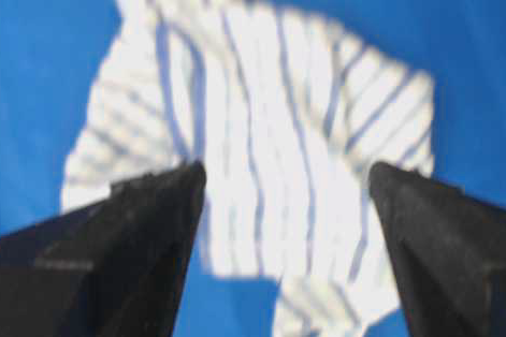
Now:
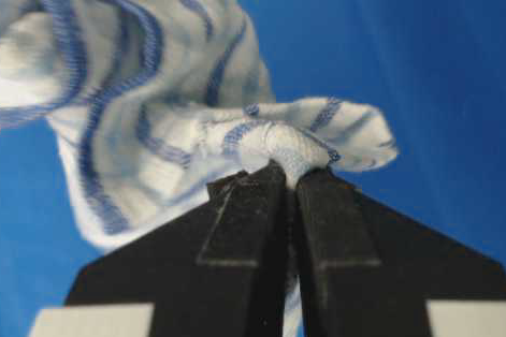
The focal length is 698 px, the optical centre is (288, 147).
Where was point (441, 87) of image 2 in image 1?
out of view
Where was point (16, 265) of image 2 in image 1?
[29, 130]
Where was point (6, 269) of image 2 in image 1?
[18, 134]
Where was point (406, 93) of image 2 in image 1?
out of view
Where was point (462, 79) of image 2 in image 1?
out of view
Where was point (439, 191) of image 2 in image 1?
out of view
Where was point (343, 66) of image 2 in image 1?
out of view
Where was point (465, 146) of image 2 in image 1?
out of view
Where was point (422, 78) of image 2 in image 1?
out of view
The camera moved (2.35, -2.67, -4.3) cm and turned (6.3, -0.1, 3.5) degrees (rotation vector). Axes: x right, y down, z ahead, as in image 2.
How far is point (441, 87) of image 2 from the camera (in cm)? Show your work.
Same point in image 1: out of view, so can't triangulate
Estimated depth ≈ 41.5 cm
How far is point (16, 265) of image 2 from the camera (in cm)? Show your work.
Same point in image 1: (29, 130)
Lens distortion: small
Without the rotation = (29, 130) rotated by (-6.3, 0.1, -3.5) degrees = (31, 223)
Parallax in y = 223 - 265 = -42 px
Pixels from centre = 223 - 147 = 76 px
Depth = (focal length × move down - pixels from centre × move ahead) / parallax = (698 × (-2.67) - 76 × (-4.3)) / (-42) = (-1863.66 - (-326.8)) / (-42) = -1536.86 / (-42) = 36.6 cm
